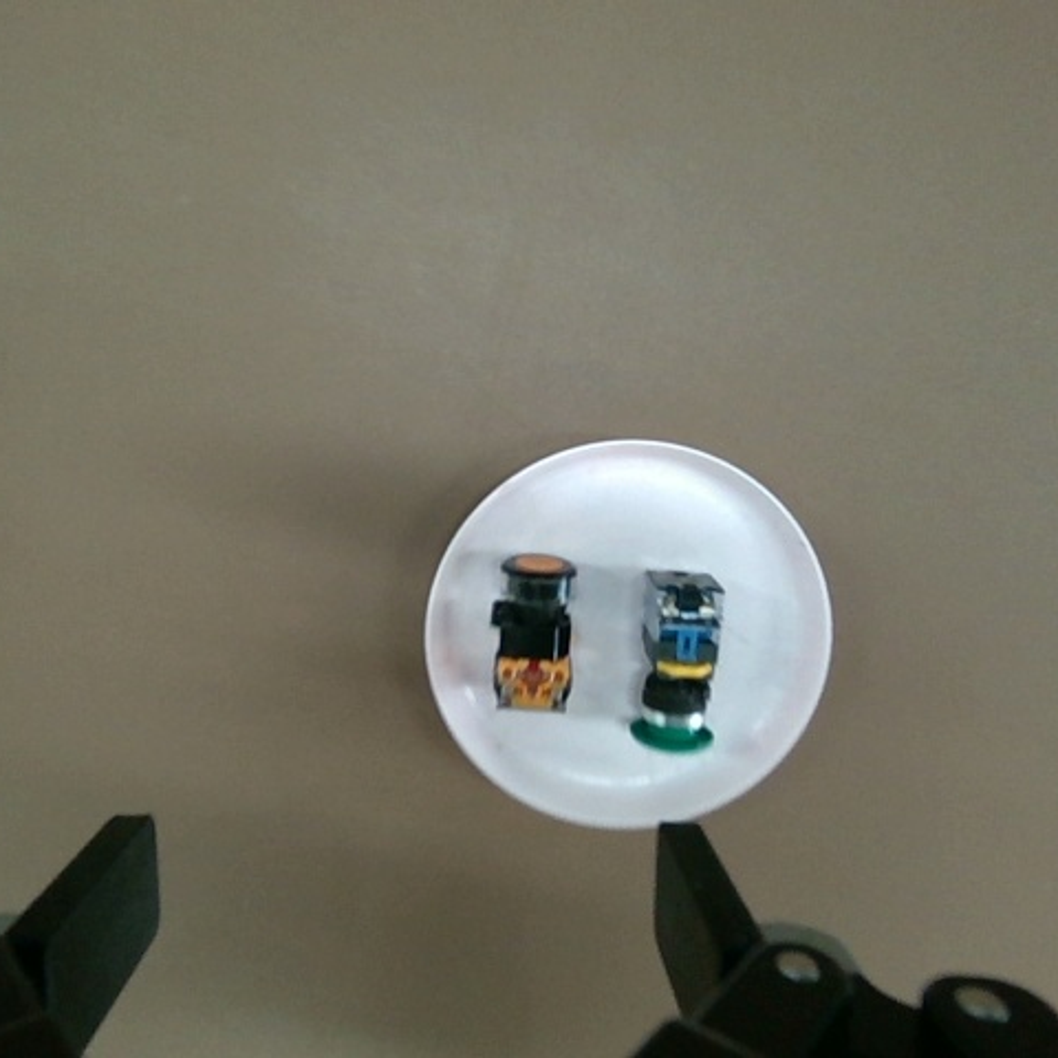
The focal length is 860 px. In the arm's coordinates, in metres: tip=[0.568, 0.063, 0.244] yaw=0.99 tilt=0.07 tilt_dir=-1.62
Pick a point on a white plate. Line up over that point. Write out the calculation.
White plate: pixel (629, 508)
Spot straight below the gripper: (473, 582)
Gap right in the image: about 0.072 m
Gap up in the image: about 0.035 m
Image right, in the arm's axes = (cos(yaw), sin(yaw)) = (cos(0.99), sin(0.99)) = (0.549, 0.836)
Image up, in the arm's axes = (-sin(yaw), cos(yaw)) = (-0.836, 0.549)
Move = gap right * image right + gap up * image up = 0.072 * (0.549, 0.836) + 0.035 * (-0.836, 0.549) = (0.010, 0.079) m
Goal = tip + move = (0.568, 0.063) + (0.010, 0.079) = (0.578, 0.142) m
Length of the move = sqrt(0.010^2 + 0.079^2) = 0.080 m
Lined up before the move (within 0.02 m)? 0.080 >= 0.02, so no
